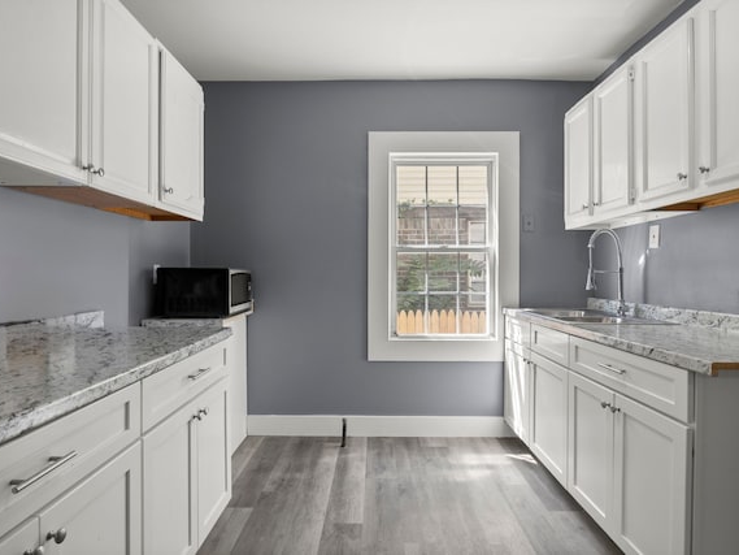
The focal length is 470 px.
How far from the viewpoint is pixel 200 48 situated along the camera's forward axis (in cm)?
300

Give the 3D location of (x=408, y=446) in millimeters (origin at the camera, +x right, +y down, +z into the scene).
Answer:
(266, 1150, 3221)

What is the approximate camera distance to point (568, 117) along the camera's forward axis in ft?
10.0

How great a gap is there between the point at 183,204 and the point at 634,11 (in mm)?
2597

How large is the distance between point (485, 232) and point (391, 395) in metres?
1.39

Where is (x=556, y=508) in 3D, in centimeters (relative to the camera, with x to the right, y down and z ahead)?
(93, 115, 235)

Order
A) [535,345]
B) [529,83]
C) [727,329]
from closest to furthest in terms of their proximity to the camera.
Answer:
[727,329] < [535,345] < [529,83]

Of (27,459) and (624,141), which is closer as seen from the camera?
(27,459)

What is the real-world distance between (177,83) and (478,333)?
2504 mm

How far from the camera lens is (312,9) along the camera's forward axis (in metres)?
2.55

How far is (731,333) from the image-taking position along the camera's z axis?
2031 mm

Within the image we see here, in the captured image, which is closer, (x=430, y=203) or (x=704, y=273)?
(x=704, y=273)

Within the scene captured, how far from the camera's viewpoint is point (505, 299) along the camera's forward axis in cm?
341

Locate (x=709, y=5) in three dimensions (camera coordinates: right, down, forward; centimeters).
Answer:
(128, -102, 176)

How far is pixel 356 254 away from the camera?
3.44 metres

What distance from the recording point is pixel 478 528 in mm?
2173

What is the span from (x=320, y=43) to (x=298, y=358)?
2.10m

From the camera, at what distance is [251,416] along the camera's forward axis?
3.44m

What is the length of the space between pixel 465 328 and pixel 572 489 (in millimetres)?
1417

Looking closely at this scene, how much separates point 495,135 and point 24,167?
2.87 metres

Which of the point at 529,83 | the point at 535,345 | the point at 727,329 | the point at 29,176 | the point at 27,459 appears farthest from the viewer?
the point at 529,83

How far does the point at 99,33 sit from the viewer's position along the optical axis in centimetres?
171

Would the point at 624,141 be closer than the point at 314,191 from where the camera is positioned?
Yes
